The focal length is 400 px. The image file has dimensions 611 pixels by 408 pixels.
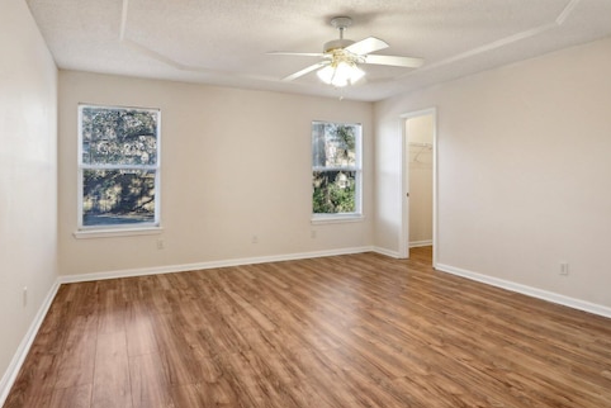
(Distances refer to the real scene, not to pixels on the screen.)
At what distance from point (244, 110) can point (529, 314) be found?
426 centimetres

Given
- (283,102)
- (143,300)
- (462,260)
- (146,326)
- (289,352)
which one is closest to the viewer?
(289,352)

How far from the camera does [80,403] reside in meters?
2.30

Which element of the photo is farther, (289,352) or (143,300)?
(143,300)

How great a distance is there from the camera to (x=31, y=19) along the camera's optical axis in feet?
10.1

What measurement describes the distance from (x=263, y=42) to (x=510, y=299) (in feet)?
11.7

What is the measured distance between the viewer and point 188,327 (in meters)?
3.40

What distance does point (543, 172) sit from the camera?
399cm

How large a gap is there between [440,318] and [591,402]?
1379mm

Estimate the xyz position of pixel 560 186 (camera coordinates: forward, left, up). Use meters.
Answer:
(3.83, -2.54, 0.17)

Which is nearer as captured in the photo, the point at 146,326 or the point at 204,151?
the point at 146,326

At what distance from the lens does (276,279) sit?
494cm

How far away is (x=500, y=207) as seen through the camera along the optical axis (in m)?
4.47

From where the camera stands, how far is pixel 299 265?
18.7 feet

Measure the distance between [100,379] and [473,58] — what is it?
4.32 metres

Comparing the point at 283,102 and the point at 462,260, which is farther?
the point at 283,102

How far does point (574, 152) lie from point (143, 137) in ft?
16.2

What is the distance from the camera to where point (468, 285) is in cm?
456

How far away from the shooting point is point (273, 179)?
5.93m

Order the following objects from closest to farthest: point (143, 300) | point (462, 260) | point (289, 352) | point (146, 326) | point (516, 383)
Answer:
1. point (516, 383)
2. point (289, 352)
3. point (146, 326)
4. point (143, 300)
5. point (462, 260)

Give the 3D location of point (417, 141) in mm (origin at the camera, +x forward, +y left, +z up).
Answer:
(7127, -2060, 1157)

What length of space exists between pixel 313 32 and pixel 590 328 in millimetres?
3403

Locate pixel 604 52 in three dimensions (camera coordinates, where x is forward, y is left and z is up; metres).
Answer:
(3.39, -2.69, 1.37)
